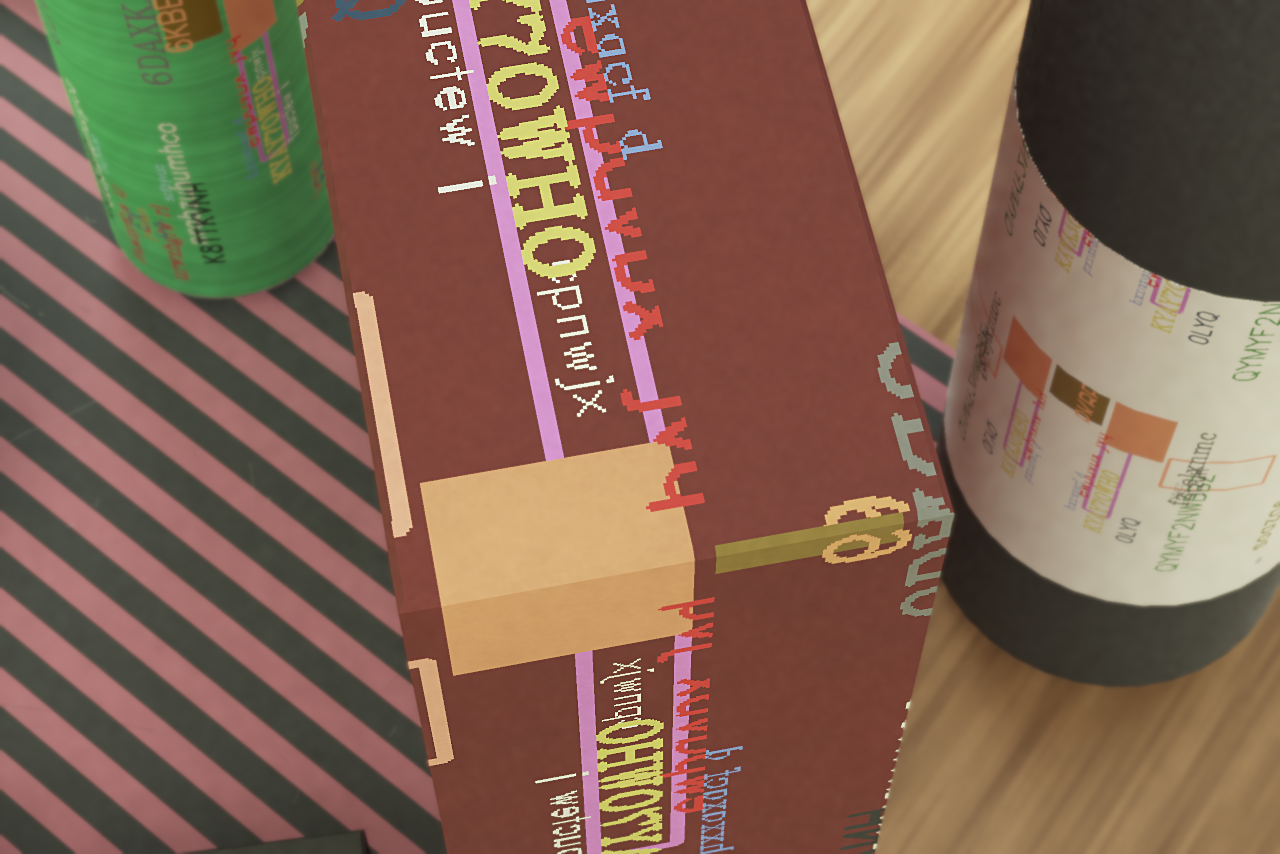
[INFO] camera distance difference the surface at (1231, 26) vs the surface at (488, 162): 0.094 metres
[INFO] depth at the surface at (586, 24): 0.262 metres
[INFO] point-to-point distance the surface at (488, 162)–the surface at (586, 24): 0.020 metres
[INFO] camera range to the surface at (1142, 616): 0.488 metres
[INFO] the surface at (376, 568) depth from viewpoint: 0.532 metres
[INFO] the surface at (963, 533) depth estimate: 0.504 metres
